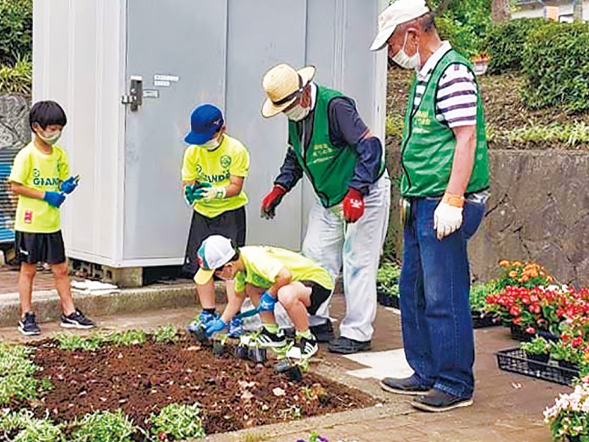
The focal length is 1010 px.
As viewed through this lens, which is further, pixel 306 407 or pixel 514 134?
pixel 514 134

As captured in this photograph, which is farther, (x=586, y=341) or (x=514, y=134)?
(x=514, y=134)

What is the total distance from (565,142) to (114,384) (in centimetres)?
498

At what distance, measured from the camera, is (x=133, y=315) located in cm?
759

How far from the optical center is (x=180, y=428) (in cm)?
469

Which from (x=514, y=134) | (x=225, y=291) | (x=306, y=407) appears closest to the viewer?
(x=306, y=407)

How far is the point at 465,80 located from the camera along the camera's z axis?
5.10m

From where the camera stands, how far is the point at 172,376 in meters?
5.66

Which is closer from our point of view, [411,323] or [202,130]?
[411,323]

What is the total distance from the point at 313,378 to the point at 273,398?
500mm

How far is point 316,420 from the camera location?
4.98 m

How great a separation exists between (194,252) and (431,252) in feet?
7.77

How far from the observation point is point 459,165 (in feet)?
16.4

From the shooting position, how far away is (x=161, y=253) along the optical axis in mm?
7863

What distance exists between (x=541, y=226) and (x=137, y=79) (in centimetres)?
349

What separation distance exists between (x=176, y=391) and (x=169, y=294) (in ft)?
8.30

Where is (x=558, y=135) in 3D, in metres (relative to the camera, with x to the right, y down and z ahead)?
(2.35, -0.76, 8.99)

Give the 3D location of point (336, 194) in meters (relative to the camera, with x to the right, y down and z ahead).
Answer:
(0.27, -0.17, 6.56)

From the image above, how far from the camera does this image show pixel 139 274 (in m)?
7.84

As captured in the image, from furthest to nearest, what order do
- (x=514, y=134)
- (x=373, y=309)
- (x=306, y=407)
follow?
(x=514, y=134) > (x=373, y=309) > (x=306, y=407)

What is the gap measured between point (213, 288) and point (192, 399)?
5.61ft

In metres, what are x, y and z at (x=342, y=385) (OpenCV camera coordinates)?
(0.27, 0.93, 5.72)

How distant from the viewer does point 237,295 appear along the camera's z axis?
6307 millimetres
